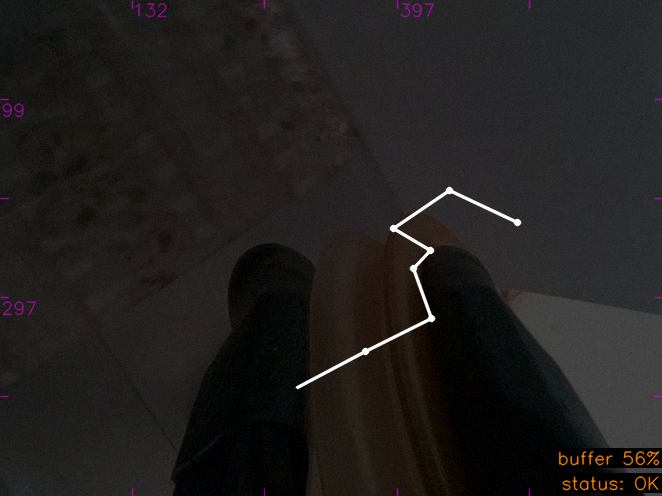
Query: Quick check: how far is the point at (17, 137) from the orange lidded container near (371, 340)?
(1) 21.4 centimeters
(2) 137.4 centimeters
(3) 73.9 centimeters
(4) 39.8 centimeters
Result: (3)
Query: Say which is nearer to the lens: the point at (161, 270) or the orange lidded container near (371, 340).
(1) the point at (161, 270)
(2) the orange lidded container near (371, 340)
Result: (2)
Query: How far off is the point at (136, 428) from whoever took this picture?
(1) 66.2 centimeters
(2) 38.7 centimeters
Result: (1)
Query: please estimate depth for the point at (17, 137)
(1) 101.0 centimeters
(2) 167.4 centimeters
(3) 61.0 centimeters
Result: (3)
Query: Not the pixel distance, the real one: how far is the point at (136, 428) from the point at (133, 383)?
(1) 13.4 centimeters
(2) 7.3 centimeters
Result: (2)
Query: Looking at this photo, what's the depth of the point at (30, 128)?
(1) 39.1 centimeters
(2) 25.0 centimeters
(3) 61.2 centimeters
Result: (3)
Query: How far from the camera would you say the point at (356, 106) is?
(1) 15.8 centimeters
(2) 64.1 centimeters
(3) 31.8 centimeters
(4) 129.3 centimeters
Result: (2)
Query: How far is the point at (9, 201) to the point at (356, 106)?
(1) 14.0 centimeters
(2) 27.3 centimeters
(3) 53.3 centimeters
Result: (3)
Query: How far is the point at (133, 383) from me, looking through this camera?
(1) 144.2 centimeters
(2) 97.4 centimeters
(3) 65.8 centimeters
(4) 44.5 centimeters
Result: (3)
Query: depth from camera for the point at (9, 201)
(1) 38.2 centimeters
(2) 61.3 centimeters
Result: (2)
